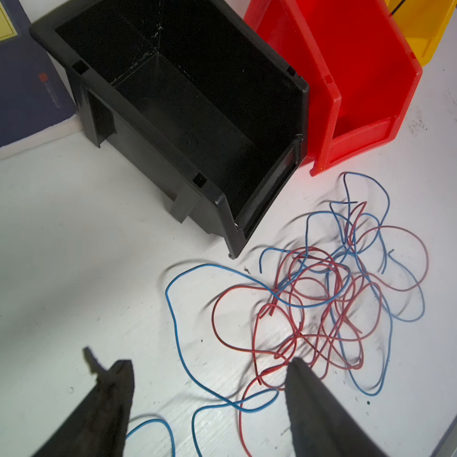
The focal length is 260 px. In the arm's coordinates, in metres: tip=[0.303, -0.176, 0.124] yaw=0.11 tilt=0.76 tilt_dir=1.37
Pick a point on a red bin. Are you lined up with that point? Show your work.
Red bin: at (365, 79)
Where the gripper would land, going straight down: (170, 331)
Error right in the picture ≈ 0.198 m
Error up in the picture ≈ 0.238 m
Picture right, in the arm's axes = (cos(yaw), sin(yaw)) = (cos(0.11), sin(0.11)) = (0.994, 0.110)
Picture up, in the arm's axes = (-sin(yaw), cos(yaw)) = (-0.110, 0.994)
Move = error right × picture right + error up × picture up = 0.198 × (0.994, 0.110) + 0.238 × (-0.110, 0.994) = (0.171, 0.258) m
Target = tip + move = (0.303, -0.176) + (0.171, 0.258) = (0.474, 0.082) m
Distance to move = √(0.171² + 0.258²) = 0.310 m
Lined up (within 0.02 m)? 0.310 ≥ 0.02, so no
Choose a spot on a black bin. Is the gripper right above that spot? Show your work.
Black bin: at (127, 107)
Where the gripper would land, going straight down: (170, 331)
Error right in the picture ≈ -0.039 m
Error up in the picture ≈ 0.122 m
Picture right, in the arm's axes = (cos(yaw), sin(yaw)) = (cos(0.11), sin(0.11)) = (0.994, 0.110)
Picture up, in the arm's axes = (-sin(yaw), cos(yaw)) = (-0.110, 0.994)
Move = error right × picture right + error up × picture up = -0.039 × (0.994, 0.110) + 0.122 × (-0.110, 0.994) = (-0.052, 0.117) m
Target = tip + move = (0.303, -0.176) + (-0.052, 0.117) = (0.251, -0.059) m
Distance to move = √((-0.052)² + 0.117²) = 0.128 m
Lined up (within 0.02 m)? 0.128 ≥ 0.02, so no
